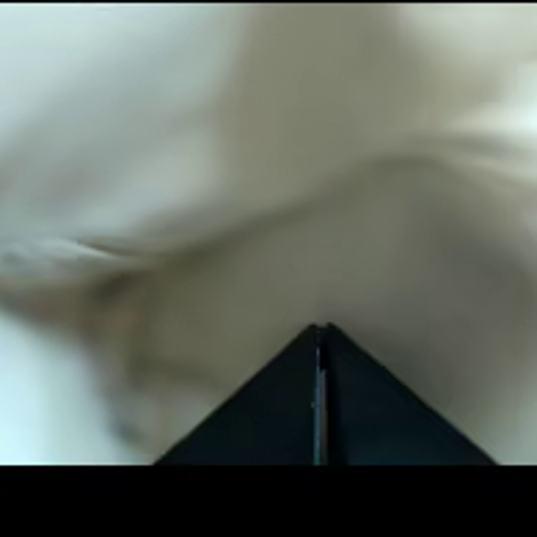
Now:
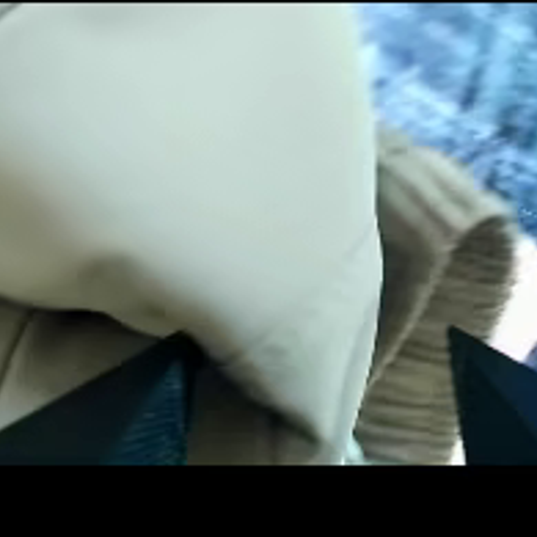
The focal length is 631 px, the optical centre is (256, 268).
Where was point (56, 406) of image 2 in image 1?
on the gripper
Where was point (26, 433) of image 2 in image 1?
on the gripper
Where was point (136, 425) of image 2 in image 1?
on the gripper
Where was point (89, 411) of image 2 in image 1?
on the gripper
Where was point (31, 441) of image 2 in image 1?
on the gripper
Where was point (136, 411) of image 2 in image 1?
on the gripper
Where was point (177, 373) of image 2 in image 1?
on the gripper
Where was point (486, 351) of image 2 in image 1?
on the gripper
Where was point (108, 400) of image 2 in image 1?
on the gripper
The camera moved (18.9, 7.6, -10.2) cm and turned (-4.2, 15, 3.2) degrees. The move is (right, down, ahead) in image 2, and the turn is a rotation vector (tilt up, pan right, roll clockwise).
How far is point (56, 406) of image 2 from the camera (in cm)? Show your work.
Match in image 1: it moves with the camera, so can't triangulate
Depth ≈ 11.7 cm
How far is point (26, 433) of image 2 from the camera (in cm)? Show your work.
Match in image 1: it moves with the camera, so can't triangulate
Depth ≈ 10.7 cm
